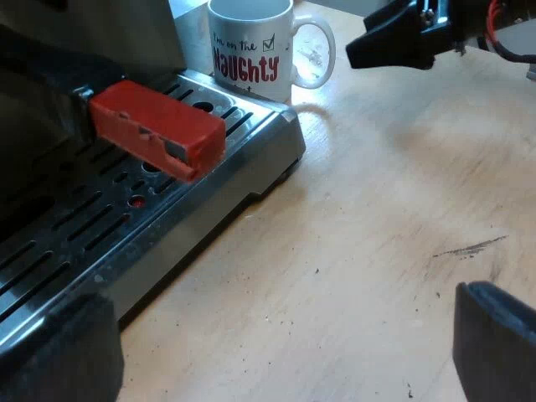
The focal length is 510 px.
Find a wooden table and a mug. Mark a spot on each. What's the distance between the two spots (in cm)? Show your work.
Wooden table: pixel (377, 234), depth ≈ 39.6 cm
Mug: pixel (251, 50), depth ≈ 46.9 cm
Offset across the image ≈ 19.4 cm
Depth offset = 46.9 − 39.6 = 7.3 cm
Distance = √(offset across the image² + depth offset²) = √(19.4² + 7.3²) = 20.7 cm
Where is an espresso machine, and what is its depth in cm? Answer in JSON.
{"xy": [117, 33], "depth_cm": 39.5}
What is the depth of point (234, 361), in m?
0.319
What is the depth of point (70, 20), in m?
0.354
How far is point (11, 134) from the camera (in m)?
0.355
